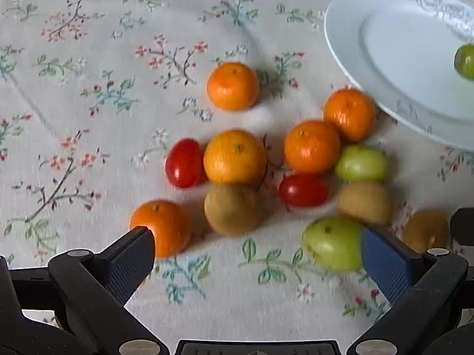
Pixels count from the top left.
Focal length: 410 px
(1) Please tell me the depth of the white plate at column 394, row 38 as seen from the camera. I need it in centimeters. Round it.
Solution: Approx. 32 cm
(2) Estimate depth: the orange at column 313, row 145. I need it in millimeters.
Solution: Approx. 219 mm
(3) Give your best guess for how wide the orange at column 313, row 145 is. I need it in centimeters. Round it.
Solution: Approx. 3 cm
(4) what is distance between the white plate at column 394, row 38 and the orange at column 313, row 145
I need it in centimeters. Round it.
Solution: Approx. 16 cm
